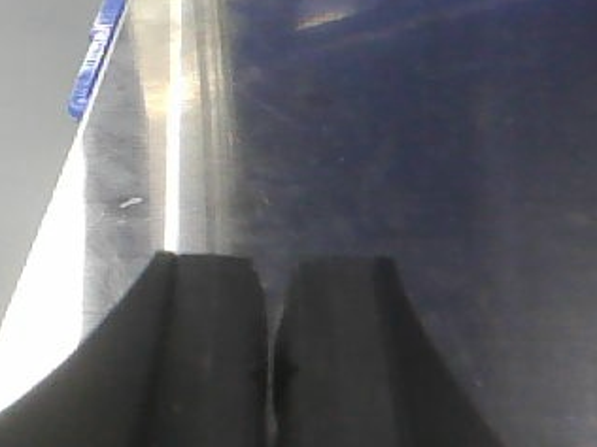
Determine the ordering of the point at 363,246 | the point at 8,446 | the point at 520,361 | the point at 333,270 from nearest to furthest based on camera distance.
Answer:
the point at 8,446 → the point at 333,270 → the point at 520,361 → the point at 363,246

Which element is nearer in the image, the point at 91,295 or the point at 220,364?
the point at 220,364

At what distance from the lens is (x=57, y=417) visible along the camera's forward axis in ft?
0.26

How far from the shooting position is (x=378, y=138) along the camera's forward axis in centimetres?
27.7

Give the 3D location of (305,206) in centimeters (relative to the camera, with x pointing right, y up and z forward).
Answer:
(0.2, 0.4, 24.6)

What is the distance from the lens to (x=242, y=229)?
0.24m

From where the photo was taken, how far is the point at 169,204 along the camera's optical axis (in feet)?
0.79

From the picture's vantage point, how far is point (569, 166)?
0.927ft

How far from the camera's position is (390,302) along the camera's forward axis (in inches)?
4.12

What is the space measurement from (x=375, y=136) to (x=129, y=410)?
201 mm

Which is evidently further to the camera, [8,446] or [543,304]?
[543,304]

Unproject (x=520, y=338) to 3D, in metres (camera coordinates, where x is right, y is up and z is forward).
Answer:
(0.044, -0.023, 0.197)

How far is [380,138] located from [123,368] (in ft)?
0.64

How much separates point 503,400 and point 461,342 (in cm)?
3.5

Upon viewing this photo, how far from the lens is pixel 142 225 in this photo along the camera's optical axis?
0.777ft

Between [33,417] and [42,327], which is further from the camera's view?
[42,327]

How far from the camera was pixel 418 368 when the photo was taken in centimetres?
9.4

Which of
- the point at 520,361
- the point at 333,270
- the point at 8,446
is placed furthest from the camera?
the point at 520,361

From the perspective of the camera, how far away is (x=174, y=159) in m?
0.24

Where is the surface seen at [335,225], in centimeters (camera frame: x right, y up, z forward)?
(0.9, 0.0, 24.5)

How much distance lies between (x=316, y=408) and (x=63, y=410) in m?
0.02

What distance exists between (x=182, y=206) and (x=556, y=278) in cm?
9.1

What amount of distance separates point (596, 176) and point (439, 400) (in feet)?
0.67
